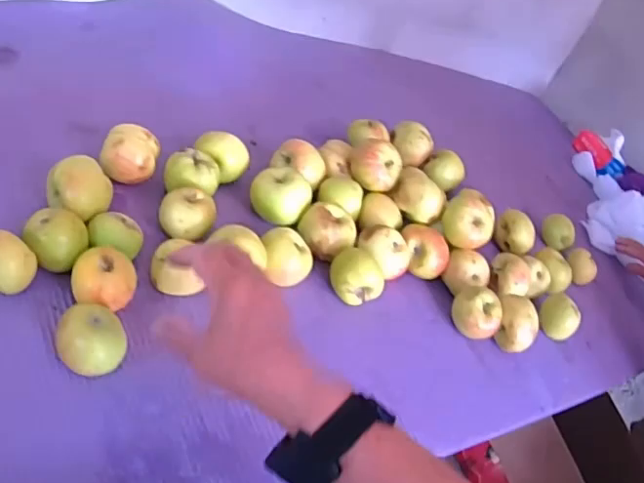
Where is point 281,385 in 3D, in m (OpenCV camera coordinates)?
(-0.023, 0.083, 0.342)

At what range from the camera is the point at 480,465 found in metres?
1.105

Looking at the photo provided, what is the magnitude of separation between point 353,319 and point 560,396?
0.350 metres

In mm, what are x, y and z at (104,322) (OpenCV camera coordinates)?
(-170, 62, 445)

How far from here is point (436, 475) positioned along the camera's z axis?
314 millimetres

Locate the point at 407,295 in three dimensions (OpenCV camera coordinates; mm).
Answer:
(100, 58, 697)

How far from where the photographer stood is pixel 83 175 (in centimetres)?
52.6

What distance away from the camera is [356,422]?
1.091 feet

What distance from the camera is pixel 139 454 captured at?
419 millimetres

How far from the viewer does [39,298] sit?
0.471 m

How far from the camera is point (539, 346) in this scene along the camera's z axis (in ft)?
2.611

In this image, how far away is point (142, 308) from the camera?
0.507 meters

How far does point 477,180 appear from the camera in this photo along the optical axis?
3.207 feet
